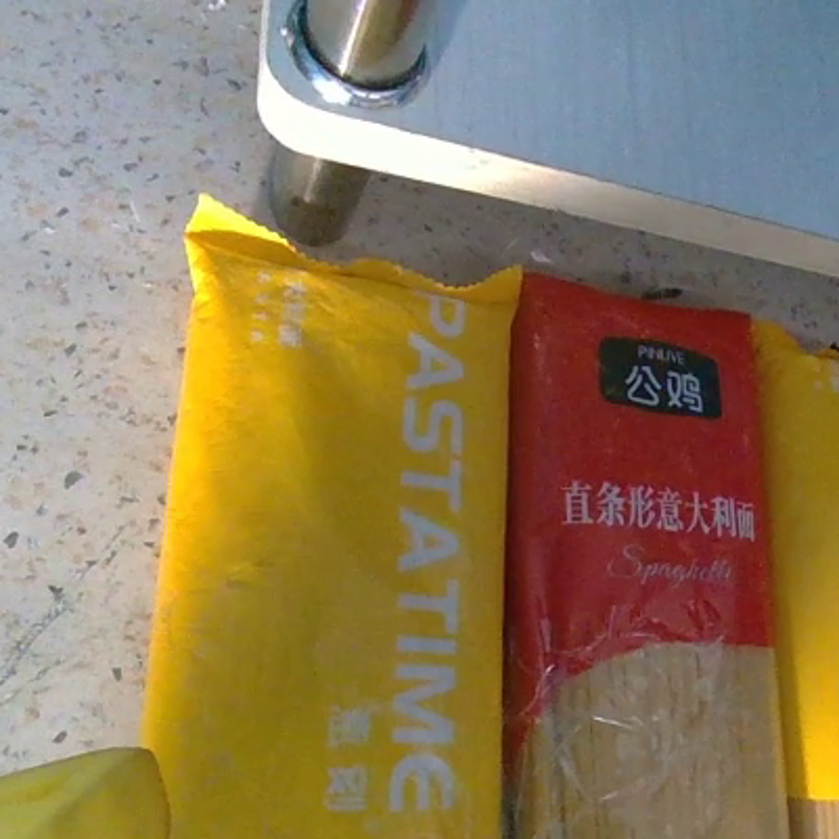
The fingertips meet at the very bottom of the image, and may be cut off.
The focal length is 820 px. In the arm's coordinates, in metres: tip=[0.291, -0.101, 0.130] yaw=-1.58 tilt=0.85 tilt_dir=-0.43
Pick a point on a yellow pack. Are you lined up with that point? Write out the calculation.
Yellow pack: at (323, 714)
Going straight down, the gripper lands at: (332, 768)
Offset right in the image: about -0.003 m
Offset up in the image: about 0.011 m
Image right, in the arm's axes = (cos(yaw), sin(yaw)) = (cos(-1.58), sin(-1.58)) = (-0.009, -1.000)
Image up, in the arm's axes = (-sin(yaw), cos(yaw)) = (1.000, -0.009)
Move = offset right * image right + offset up * image up = -0.003 * (-0.009, -1.000) + 0.011 * (1.000, -0.009) = (0.011, 0.003) m
New position = tip + move = (0.291, -0.101) + (0.011, 0.003) = (0.302, -0.098) m
Distance to move = sqrt(0.011^2 + 0.003^2) = 0.011 m
Lined up (within 0.02 m)? 0.011 < 0.02, so yes
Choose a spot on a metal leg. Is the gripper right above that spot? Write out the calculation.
Metal leg: at (360, 49)
Going straight down, the gripper lands at: (332, 768)
Offset right in the image: about -0.014 m, after correcting for the viewing angle (in raw pixels, the point is right of the landing spot)
Offset up in the image: about 0.143 m
Image right, in the arm's axes = (cos(yaw), sin(yaw)) = (cos(-1.58), sin(-1.58)) = (-0.009, -1.000)
Image up, in the arm's axes = (-sin(yaw), cos(yaw)) = (1.000, -0.009)
Move = offset right * image right + offset up * image up = -0.014 * (-0.009, -1.000) + 0.143 * (1.000, -0.009) = (0.143, 0.013) m
New position = tip + move = (0.291, -0.101) + (0.143, 0.013) = (0.434, -0.088) m
Distance to move = sqrt(0.143^2 + 0.013^2) = 0.144 m
Lined up (within 0.02 m)? 0.144 >= 0.02, so no
